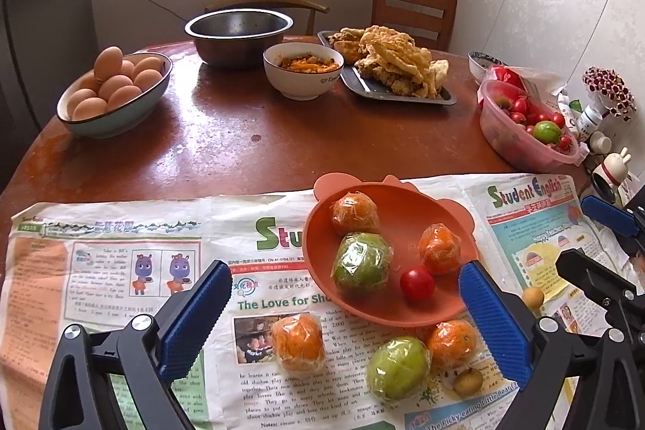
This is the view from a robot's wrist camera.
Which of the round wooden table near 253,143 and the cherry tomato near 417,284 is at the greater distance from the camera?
the round wooden table
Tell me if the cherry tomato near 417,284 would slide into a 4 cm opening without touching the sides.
yes
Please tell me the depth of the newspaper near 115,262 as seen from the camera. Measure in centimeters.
18.1 cm
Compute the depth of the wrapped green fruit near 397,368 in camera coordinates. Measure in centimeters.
15.2 cm
